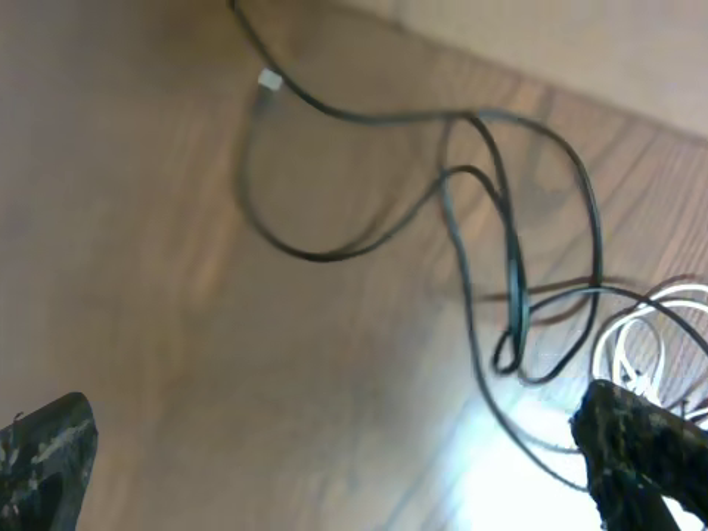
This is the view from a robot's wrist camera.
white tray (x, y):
No white tray in view
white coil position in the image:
(x=683, y=332)
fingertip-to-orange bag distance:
Orange bag not found
